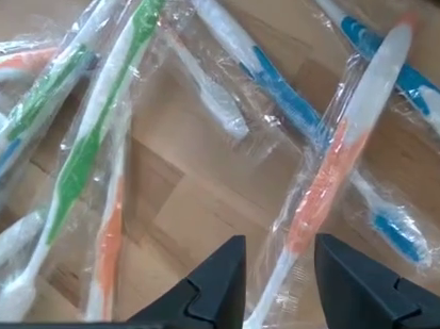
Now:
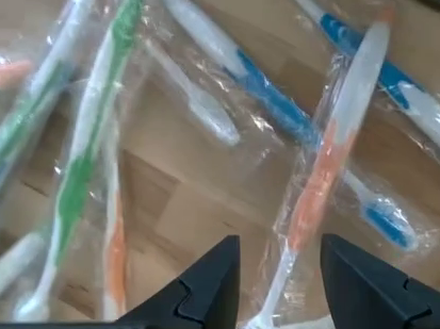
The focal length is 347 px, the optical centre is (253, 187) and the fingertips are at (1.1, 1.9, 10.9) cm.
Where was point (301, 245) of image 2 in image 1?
[301, 248]
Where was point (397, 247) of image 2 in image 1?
[408, 260]
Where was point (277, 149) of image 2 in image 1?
[284, 145]
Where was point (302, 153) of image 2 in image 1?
[309, 152]
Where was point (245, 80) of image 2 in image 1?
[259, 75]
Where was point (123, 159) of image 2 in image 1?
[130, 146]
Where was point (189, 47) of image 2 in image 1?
[207, 41]
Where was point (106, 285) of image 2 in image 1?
[95, 272]
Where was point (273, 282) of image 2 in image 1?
[267, 286]
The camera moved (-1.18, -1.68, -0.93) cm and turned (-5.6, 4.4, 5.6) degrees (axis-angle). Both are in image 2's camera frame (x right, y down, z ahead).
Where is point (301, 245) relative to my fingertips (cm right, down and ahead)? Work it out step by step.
Same point in image 1: (301, 248)
Lens distortion: small
Corrected for the turn = (301, 248) rotated by (5.6, -4.4, -5.6) degrees = (278, 210)
Disparity in y = 210 − 245 = -35 px
Pixels from centre = 210 − 187 = 23 px
Depth = (focal length × move down − pixels from centre × move ahead) / disparity = (347 × (-1.68) − 23 × (-0.93)) / (-35) = (-582.96 − (-21.39)) / (-35) = -561.57 / (-35) = 16.0 cm
Right of the camera = (x − centre x) × depth / focal length = (301 − 253) × 16.0 / 347 = 2.2 cm
Down from the camera = (y − centre y) × depth / focal length = (245 − 187) × 16.0 / 347 = 2.7 cm
From the fingertips = (right, down, depth) − fingertips = (2.2, 2.7, 16.0) − (1.1, 1.9, 10.9) = (1.1, 0.8, 5.1) cm
Between the fingers? no
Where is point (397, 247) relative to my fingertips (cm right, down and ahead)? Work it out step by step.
Same point in image 1: (408, 260)
Lens distortion: small
Corrected for the turn = (408, 260) rotated by (5.6, -4.4, -5.6) degrees = (380, 210)
Disparity in y = 210 − 247 = -37 px
Pixels from centre = 210 − 187 = 23 px
Depth = (focal length × move down − pixels from centre × move ahead) / disparity = (347 × (-1.68) − 23 × (-0.93)) / (-37) = (-582.96 − (-21.39)) / (-37) = -561.57 / (-37) = 15.2 cm
Right of the camera = (x − centre x) × depth / focal length = (397 − 253) × 15.2 / 347 = 6.3 cm
Down from the camera = (y − centre y) × depth / focal length = (247 − 187) × 15.2 / 347 = 2.6 cm
From the fingertips = (right, down, depth) − fingertips = (6.3, 2.6, 15.2) − (1.1, 1.9, 10.9) = (5.2, 0.7, 4.3) cm
Between the fingers? no
